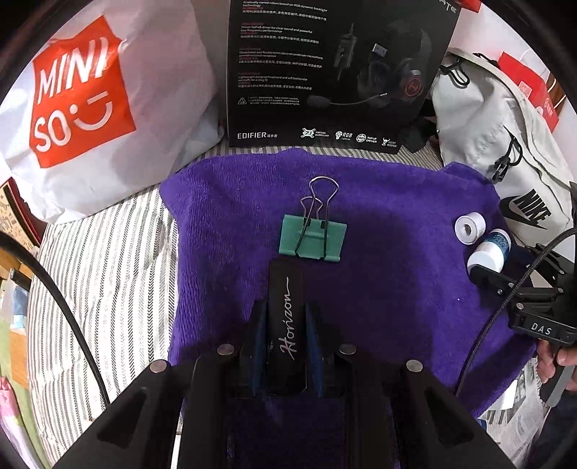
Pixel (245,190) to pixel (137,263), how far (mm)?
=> 96 mm
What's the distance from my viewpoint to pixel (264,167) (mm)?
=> 145 mm
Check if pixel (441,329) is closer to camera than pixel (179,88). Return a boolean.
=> False
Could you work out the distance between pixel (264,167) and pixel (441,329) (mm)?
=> 178 mm
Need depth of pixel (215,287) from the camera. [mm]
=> 112 mm
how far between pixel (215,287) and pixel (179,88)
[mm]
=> 136 mm
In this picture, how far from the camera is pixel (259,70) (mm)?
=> 137 mm
